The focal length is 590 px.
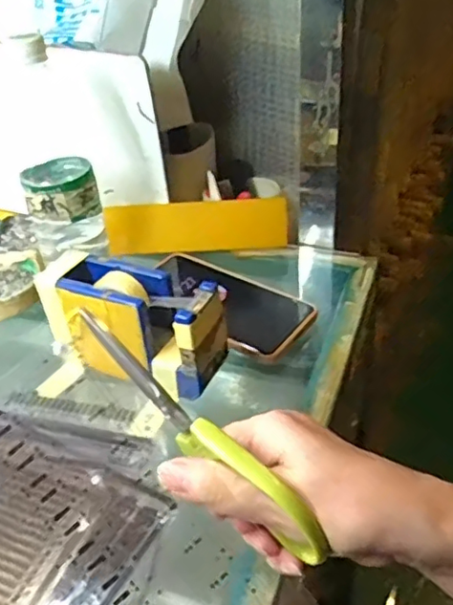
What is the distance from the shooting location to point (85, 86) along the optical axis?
560mm

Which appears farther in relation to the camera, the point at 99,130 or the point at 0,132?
the point at 0,132

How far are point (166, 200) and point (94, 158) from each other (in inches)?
3.70

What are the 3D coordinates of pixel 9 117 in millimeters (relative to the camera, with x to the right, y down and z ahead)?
(-241, -206, 648)

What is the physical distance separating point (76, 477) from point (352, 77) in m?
0.42

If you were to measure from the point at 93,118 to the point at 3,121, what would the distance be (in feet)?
0.45

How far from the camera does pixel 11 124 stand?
0.66m

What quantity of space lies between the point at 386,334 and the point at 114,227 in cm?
63.5

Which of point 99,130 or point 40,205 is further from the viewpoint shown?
point 99,130

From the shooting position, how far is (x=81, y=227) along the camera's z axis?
1.855ft

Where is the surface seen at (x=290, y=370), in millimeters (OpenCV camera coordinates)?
(74, 79, 700)

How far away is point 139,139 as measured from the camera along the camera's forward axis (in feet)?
1.86

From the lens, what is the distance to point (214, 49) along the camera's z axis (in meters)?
0.63

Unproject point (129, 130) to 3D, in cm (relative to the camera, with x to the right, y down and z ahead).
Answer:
(-9.4, -16.7, 56.7)

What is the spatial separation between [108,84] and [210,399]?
35.4 cm

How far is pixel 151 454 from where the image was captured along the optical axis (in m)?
0.41

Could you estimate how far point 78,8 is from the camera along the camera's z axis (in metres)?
0.56

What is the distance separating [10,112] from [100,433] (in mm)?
399

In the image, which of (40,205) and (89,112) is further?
(89,112)

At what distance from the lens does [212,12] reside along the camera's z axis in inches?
23.82

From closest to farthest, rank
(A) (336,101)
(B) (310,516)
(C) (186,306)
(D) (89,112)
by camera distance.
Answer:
(B) (310,516), (C) (186,306), (A) (336,101), (D) (89,112)

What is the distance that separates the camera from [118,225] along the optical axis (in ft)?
2.06

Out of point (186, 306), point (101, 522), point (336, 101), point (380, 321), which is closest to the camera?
point (101, 522)
